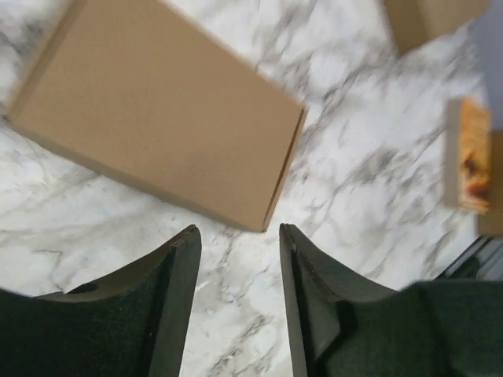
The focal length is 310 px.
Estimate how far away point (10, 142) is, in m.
0.20
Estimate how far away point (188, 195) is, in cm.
23.6
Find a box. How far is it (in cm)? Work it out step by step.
Position in the image: (128, 92)
Edges: (42, 46), (290, 161)
Span in pixels = √((290 − 42)² + (161 − 46)²) = 273 px
Physical span ≈ 20.1 cm
Distance from the camera = focal length × physical span ÷ span in pixels = 310 × 20.1 ÷ 273 = 22.8 cm
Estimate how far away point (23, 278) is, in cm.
20.7
